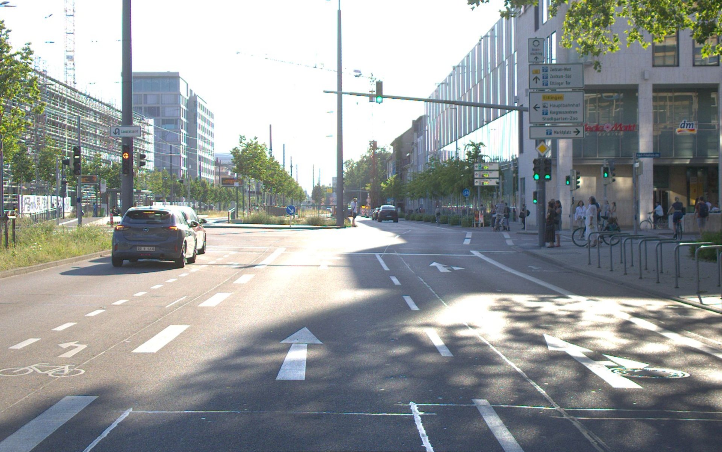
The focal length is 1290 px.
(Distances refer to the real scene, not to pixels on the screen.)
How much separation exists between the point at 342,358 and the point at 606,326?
604 centimetres

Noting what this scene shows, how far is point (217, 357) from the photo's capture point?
13214mm

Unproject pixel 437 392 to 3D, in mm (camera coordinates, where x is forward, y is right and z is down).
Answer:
(10807, 658, 1425)

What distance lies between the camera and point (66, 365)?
12289mm

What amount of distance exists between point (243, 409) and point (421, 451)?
6.25 feet

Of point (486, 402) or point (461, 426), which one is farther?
point (486, 402)

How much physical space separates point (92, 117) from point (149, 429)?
4026 centimetres

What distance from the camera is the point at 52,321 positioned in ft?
54.4

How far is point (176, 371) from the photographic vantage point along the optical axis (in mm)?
11989

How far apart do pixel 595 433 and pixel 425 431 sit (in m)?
1.19

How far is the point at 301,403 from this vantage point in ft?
32.9

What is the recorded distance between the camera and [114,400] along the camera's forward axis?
10.3 metres

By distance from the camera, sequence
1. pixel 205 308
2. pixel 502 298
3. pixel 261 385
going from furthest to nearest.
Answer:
1. pixel 502 298
2. pixel 205 308
3. pixel 261 385

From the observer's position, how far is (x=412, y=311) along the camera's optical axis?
19.2m

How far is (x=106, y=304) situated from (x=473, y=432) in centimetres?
1137

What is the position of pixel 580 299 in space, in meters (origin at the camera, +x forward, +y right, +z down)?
(22.68, 3.90, 1.36)

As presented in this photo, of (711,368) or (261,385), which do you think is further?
(711,368)

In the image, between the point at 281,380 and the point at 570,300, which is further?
the point at 570,300

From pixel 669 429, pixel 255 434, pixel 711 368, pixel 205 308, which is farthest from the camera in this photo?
pixel 205 308

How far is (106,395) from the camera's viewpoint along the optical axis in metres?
10.4

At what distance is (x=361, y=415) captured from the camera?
31.4 ft

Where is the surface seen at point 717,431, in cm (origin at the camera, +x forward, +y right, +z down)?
(930, 259, 150)

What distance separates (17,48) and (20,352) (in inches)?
818
